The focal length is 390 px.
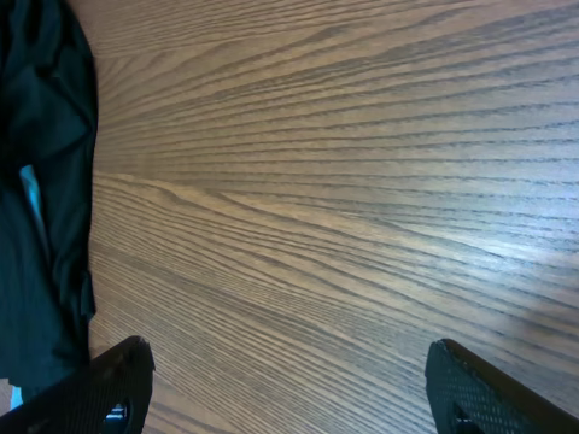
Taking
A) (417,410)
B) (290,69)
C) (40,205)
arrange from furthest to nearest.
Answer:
(40,205)
(290,69)
(417,410)

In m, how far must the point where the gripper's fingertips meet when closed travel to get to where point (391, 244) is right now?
0.141

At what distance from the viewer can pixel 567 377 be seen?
171 millimetres

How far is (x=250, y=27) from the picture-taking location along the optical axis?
300 mm

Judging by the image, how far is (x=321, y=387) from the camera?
0.240m

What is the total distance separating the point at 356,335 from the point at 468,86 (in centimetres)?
15.1

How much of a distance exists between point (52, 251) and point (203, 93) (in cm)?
25.3

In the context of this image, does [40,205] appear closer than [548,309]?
No

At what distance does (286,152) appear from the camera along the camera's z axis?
0.885 feet

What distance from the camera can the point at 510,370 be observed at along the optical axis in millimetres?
183

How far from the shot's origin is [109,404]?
0.243 feet

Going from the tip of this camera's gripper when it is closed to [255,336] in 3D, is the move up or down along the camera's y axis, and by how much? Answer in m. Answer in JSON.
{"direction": "down", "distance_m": 0.049}

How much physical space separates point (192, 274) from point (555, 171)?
0.824 feet

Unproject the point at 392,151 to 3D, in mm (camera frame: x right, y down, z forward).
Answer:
(60, -38, 226)

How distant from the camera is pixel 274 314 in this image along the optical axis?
0.870 feet

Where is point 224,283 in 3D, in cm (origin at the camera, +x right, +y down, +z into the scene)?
(-4.8, 5.0, 29.3)

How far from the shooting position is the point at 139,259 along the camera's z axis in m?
0.358

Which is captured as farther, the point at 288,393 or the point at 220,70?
the point at 220,70

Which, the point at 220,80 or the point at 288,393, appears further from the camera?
the point at 220,80

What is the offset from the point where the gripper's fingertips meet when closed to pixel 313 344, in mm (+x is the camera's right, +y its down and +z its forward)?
(15, 45, 151)

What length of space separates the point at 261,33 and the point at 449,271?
0.216 m

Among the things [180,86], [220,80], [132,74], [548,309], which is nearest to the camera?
[548,309]

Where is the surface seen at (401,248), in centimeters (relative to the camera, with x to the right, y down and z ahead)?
(6.2, 1.8, 21.8)

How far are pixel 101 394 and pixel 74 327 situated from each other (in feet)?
1.284

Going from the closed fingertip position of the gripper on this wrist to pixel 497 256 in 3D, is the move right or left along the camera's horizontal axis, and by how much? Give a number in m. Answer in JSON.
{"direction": "right", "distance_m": 0.102}

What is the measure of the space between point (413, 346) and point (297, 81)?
0.604ft

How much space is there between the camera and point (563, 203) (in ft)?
0.579
